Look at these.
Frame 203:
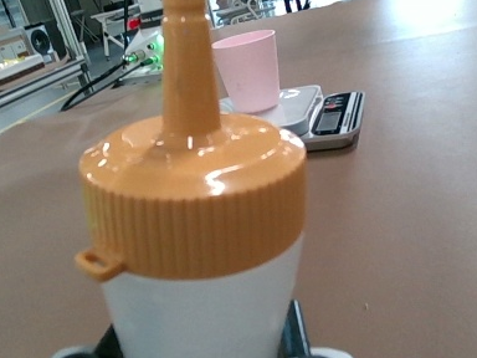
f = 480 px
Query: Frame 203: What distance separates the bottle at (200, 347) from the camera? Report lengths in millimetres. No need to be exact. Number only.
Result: 98
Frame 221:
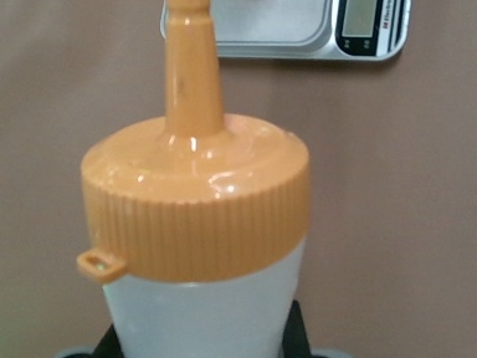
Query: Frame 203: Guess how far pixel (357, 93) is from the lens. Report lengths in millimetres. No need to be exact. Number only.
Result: 592
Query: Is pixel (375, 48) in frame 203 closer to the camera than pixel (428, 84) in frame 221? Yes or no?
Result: No
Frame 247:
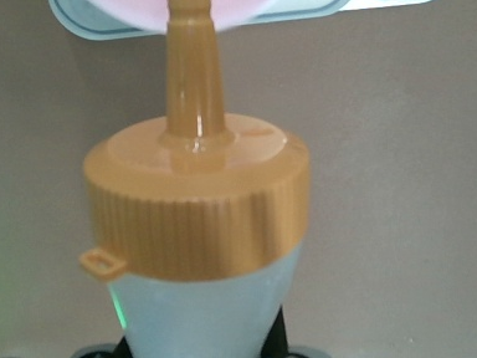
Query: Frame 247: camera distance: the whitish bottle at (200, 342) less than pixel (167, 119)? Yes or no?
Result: Yes
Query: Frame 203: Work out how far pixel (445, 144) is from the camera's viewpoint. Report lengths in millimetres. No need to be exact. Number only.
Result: 454
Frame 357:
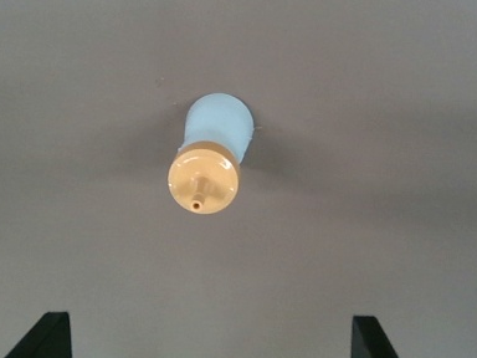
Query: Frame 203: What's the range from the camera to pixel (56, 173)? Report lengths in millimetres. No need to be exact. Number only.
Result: 654
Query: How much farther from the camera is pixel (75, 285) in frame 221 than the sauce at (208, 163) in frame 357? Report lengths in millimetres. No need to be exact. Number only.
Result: 110
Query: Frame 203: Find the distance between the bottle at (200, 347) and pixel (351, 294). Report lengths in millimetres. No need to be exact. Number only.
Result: 218
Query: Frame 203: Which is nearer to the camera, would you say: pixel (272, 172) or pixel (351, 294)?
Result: pixel (272, 172)
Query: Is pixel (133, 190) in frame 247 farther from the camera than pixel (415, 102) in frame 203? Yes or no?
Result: No
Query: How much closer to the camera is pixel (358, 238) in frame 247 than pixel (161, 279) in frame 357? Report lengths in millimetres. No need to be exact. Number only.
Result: 206
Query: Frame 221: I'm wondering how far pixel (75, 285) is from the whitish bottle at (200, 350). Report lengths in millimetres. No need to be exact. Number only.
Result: 394
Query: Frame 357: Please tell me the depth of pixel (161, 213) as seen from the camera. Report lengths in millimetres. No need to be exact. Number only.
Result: 548
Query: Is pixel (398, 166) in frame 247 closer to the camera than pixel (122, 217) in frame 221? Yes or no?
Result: No
